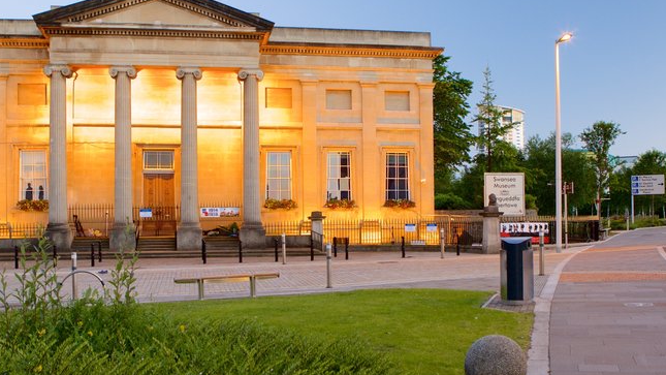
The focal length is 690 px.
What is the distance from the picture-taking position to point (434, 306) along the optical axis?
12.3 metres

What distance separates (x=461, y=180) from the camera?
65620mm

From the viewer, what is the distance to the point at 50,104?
96.2ft

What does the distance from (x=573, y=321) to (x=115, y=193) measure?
916 inches

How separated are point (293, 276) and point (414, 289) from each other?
5978 millimetres

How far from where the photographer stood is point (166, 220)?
107 feet

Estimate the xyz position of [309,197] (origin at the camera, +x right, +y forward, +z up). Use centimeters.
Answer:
(-116, 3357, -50)

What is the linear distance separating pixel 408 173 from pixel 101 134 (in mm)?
15106

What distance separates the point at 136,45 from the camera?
29767 mm

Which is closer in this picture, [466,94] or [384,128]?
[384,128]

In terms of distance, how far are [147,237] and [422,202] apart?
13.5 m

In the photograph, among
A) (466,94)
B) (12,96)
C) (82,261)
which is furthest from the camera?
(466,94)

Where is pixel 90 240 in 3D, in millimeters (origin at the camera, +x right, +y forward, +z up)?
(-10391, 29327, -2249)

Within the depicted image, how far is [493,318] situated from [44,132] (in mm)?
26362

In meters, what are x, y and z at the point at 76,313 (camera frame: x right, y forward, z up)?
(-2.21, 5.93, -1.09)

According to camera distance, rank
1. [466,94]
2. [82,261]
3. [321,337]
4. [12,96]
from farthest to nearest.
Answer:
[466,94], [12,96], [82,261], [321,337]

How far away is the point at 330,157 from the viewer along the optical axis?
34.1 meters

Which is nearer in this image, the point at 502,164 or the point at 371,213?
the point at 371,213

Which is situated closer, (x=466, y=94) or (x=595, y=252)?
(x=595, y=252)

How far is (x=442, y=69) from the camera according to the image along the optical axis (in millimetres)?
48296

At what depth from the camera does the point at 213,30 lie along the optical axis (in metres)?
30.1

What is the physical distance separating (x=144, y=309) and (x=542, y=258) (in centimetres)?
1394

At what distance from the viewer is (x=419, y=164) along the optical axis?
34.8 meters
